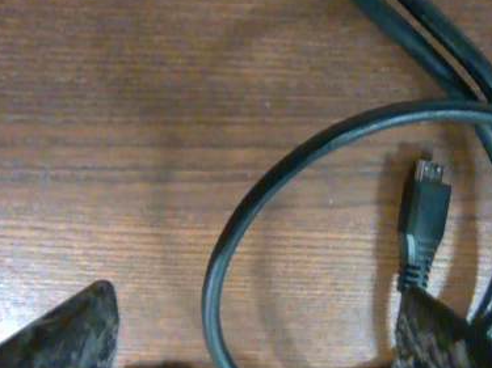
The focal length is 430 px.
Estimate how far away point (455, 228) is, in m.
0.151
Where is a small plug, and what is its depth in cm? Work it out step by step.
Location: (427, 194)
Opposite edges: (399, 223), (444, 231)
Size in pixels = √((444 − 399)² + (231 − 223)²) = 46 px
True size ≈ 1.4 cm
Distance from the camera = focal length × true size / size in pixels = 430 × 1.4 / 46 = 13.1 cm
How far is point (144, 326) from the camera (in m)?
0.149
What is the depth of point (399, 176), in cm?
14.7
